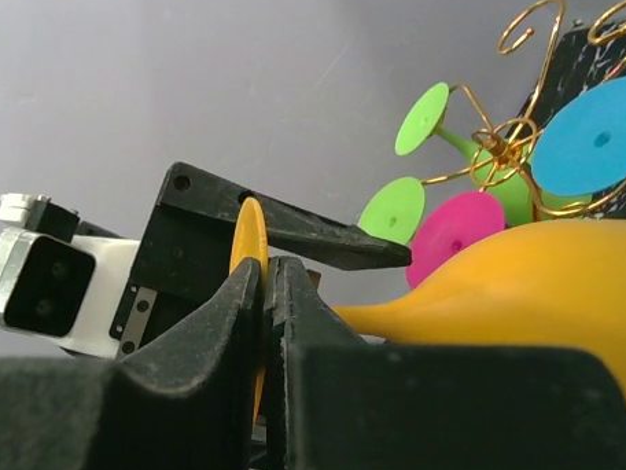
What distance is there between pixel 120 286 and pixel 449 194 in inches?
30.59

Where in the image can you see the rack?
(529, 132)

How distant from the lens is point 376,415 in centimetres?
3.3

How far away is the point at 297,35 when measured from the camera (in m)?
0.81

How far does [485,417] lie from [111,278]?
0.25 m

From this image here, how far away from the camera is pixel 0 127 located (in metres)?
0.71

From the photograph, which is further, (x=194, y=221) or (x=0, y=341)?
(x=0, y=341)

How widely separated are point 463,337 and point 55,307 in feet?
0.59

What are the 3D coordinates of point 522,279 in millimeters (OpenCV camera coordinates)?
(67, 14, 176)

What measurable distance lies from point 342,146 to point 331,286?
9.26 inches

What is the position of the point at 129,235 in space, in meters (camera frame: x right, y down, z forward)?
(-0.273, 0.001, 0.798)

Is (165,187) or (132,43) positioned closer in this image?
(165,187)

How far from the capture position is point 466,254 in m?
0.20

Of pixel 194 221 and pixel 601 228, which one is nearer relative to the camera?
pixel 601 228

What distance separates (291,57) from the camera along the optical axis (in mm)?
820

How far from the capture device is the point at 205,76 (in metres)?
0.79

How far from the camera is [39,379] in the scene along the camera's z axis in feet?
0.11

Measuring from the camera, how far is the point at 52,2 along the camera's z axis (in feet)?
2.29
